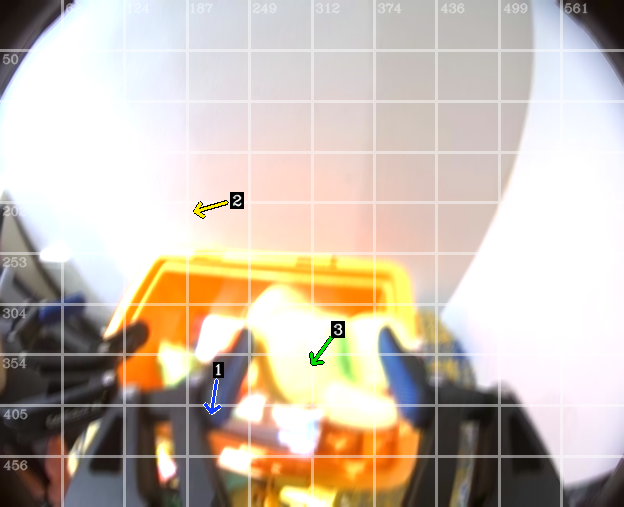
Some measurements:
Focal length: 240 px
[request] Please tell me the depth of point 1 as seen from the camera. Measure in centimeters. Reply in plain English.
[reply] Looks like 6.4cm.
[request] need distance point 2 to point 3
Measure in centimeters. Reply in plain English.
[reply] Best guess: 26.3cm.
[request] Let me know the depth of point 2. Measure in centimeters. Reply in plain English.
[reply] 28.7cm, roughly.
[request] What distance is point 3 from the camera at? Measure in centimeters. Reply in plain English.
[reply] I'd say 11.6cm.
